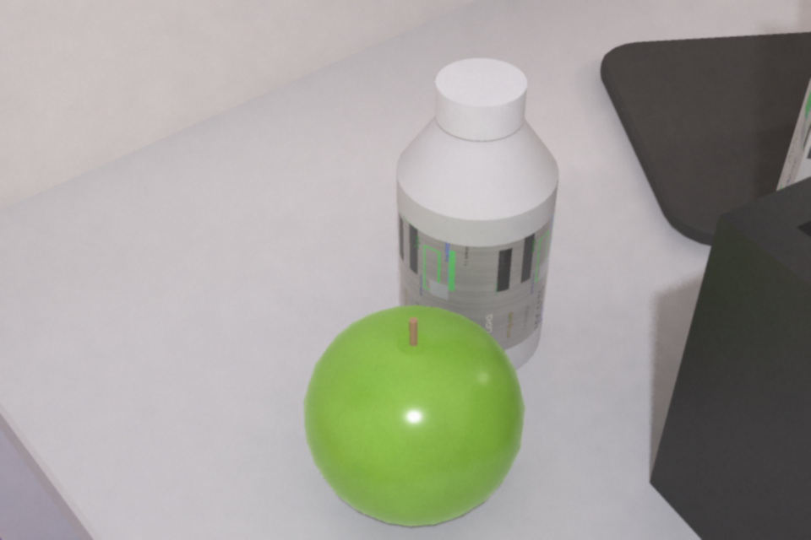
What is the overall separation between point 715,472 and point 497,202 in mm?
109

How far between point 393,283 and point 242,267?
6.7 cm

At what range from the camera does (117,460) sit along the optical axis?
0.35 meters

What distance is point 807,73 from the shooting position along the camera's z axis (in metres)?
0.52

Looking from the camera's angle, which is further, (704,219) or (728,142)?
(728,142)

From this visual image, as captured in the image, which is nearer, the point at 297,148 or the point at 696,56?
the point at 297,148

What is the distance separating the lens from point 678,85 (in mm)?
514

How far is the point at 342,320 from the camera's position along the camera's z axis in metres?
0.40

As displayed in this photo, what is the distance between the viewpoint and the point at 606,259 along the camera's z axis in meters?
0.43

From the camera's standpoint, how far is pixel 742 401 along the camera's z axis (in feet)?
0.92

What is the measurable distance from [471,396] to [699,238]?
0.605ft

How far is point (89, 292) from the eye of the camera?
1.367 feet

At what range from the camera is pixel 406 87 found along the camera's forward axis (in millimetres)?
535

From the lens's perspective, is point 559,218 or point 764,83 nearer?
point 559,218

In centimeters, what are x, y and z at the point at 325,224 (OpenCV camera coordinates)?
(-3.7, -2.1, 44.8)

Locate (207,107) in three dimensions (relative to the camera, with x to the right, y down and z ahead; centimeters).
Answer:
(-10.3, -8.5, 51.1)

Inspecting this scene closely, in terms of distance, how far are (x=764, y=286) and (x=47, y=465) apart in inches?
9.83
